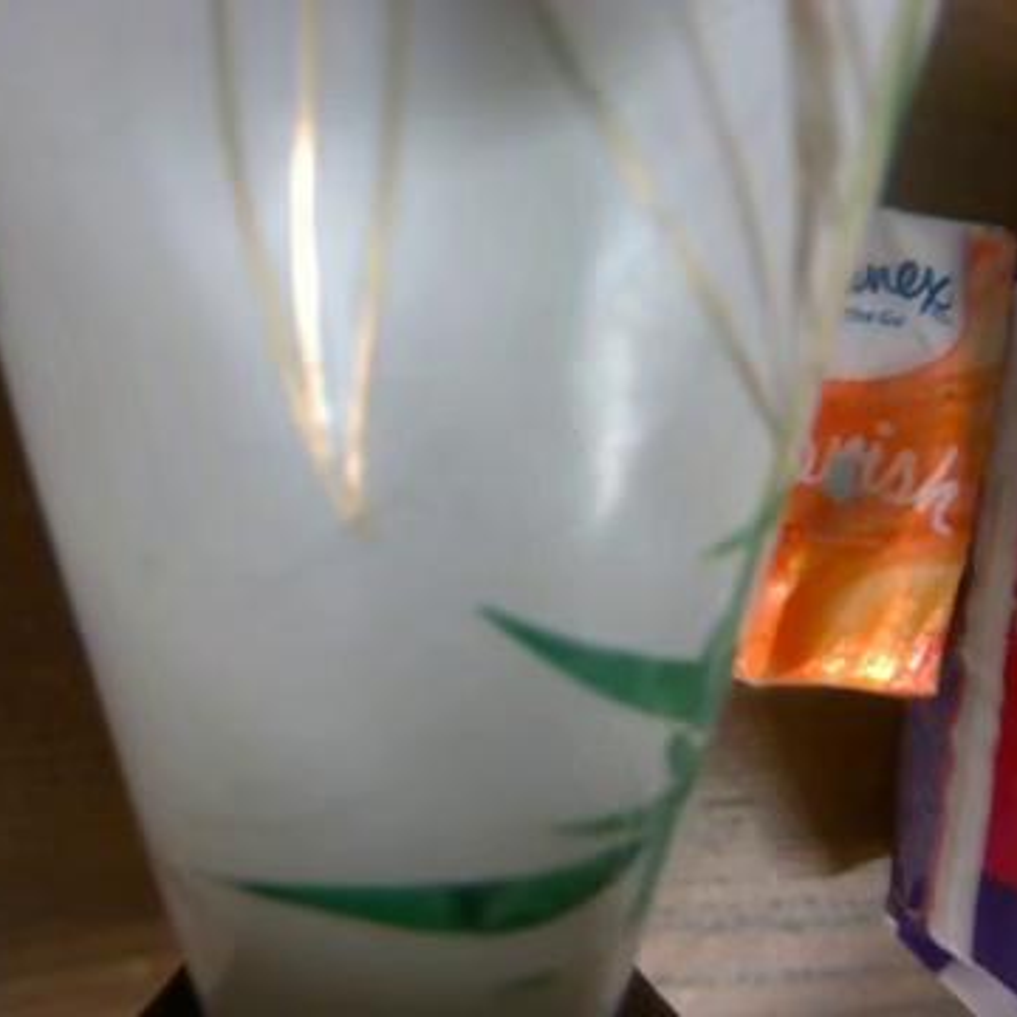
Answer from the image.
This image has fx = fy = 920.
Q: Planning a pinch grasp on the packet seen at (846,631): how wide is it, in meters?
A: 0.026 m
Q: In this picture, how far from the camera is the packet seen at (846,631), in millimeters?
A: 138 mm
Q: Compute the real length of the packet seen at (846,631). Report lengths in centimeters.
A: 7.1 cm
